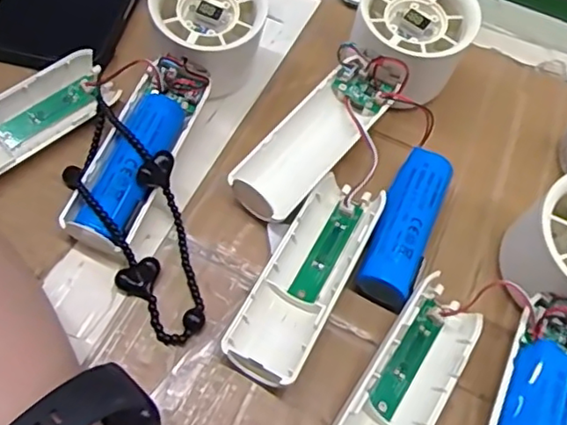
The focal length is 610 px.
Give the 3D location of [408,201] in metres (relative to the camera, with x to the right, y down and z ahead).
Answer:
(0.055, -0.006, 0.278)

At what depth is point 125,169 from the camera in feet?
0.867

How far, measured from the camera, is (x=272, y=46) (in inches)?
13.61

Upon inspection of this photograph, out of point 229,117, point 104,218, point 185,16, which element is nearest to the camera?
point 104,218

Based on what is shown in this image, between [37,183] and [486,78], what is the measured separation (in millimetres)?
248

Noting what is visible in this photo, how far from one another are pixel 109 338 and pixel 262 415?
0.069 metres

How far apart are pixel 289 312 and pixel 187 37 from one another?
136 mm

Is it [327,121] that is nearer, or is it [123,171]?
[123,171]

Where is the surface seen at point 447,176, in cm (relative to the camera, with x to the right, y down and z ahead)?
(7.6, -1.8, 29.1)

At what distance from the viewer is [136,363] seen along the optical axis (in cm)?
25.6

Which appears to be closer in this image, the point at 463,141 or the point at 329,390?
the point at 329,390

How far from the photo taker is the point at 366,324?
27.5cm

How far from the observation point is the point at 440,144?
31.5 centimetres

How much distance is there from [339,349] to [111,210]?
0.372ft

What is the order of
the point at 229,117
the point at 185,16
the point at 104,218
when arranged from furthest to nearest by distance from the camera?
the point at 229,117
the point at 185,16
the point at 104,218

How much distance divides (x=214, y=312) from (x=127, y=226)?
5.2cm

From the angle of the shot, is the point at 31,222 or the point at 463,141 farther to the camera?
the point at 463,141

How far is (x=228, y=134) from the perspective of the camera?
31.1 centimetres

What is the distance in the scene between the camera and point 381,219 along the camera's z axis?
0.280 meters

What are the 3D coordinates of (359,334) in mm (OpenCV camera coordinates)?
(32, 51, 272)

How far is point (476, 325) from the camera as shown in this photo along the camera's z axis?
27.3cm

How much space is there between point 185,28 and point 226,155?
0.066 m

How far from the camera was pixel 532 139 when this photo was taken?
33.1cm
